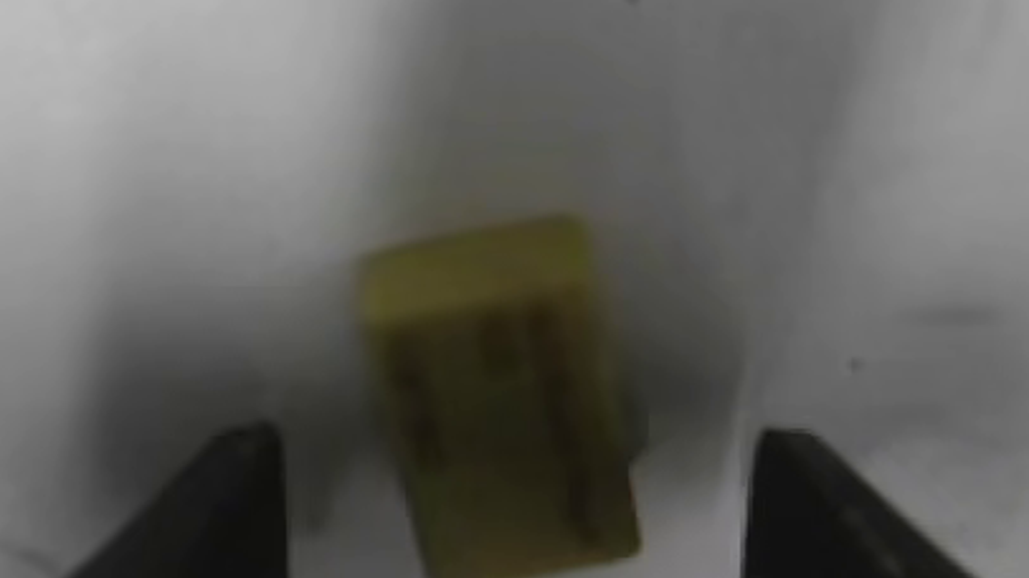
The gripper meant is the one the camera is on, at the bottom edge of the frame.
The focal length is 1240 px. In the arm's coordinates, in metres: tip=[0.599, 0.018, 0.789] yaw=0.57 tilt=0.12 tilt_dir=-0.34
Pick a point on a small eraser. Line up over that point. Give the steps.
Small eraser: pixel (503, 406)
Going straight down, the gripper lands at: (516, 553)
Gap right in the image ≈ -0.001 m
Gap up in the image ≈ 0.016 m
Image right, in the arm's axes = (cos(yaw), sin(yaw)) = (cos(0.57), sin(0.57)) = (0.842, 0.540)
Image up, in the arm's axes = (-sin(yaw), cos(yaw)) = (-0.540, 0.842)
Move = gap right × image right + gap up × image up = -0.001 × (0.842, 0.540) + 0.016 × (-0.540, 0.842) = (-0.009, 0.013) m
Goal = tip + move = (0.599, 0.018) + (-0.009, 0.013) = (0.590, 0.031) m
Length of the move = √((-0.009)² + 0.013²) = 0.016 m
Already lined up (within 0.02 m)? 0.016 < 0.02, so yes
